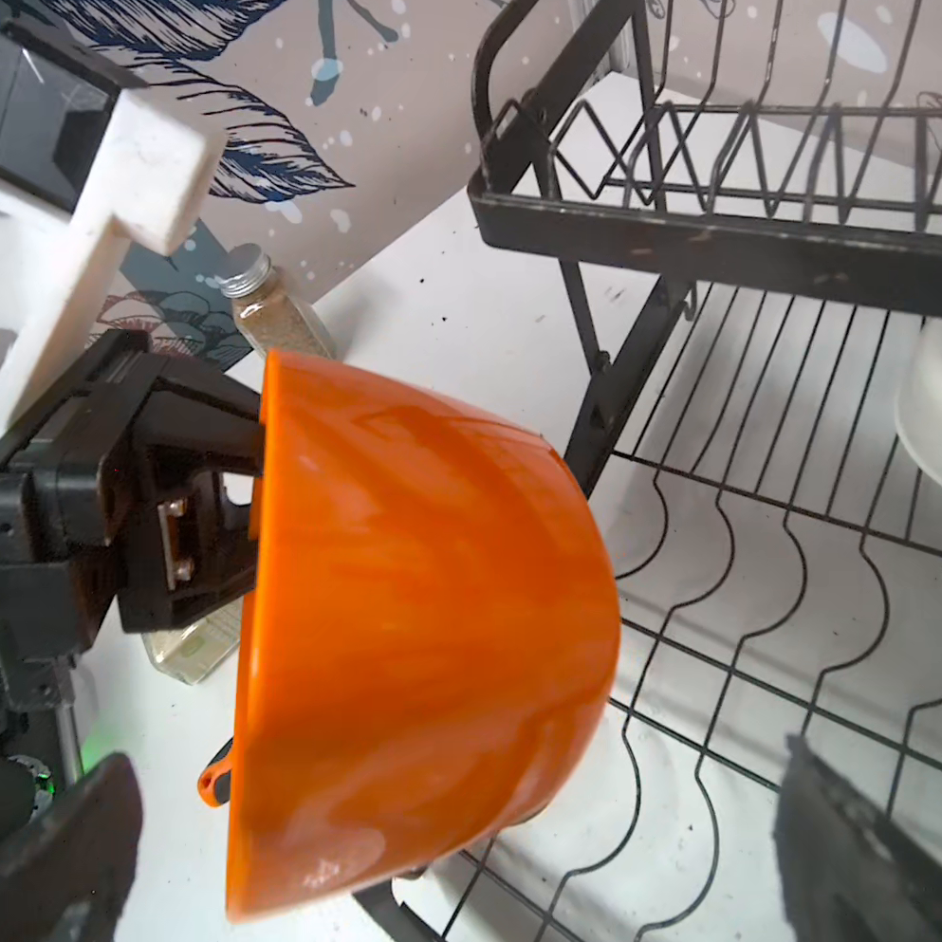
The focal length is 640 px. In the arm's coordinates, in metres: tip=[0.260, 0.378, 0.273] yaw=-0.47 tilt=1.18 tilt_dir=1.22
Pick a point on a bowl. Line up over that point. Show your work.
Bowl: at (419, 649)
Going straight down, the gripper lands at: (620, 916)
Error right in the picture ≈ -0.007 m
Error up in the picture ≈ 0.021 m
Picture right, in the arm's axes = (cos(yaw), sin(yaw)) = (cos(-0.47), sin(-0.47)) = (0.892, -0.453)
Picture up, in the arm's axes = (-sin(yaw), cos(yaw)) = (0.453, 0.892)
Move = error right · picture right + error up · picture up = -0.007 · (0.892, -0.453) + 0.021 · (0.453, 0.892) = (0.003, 0.022) m
Goal = tip + move = (0.260, 0.378) + (0.003, 0.022) = (0.263, 0.400) m
Distance to move = √(0.003² + 0.022²) = 0.022 m
Lined up before moving (within 0.02 m)? 0.022 ≥ 0.02, so no
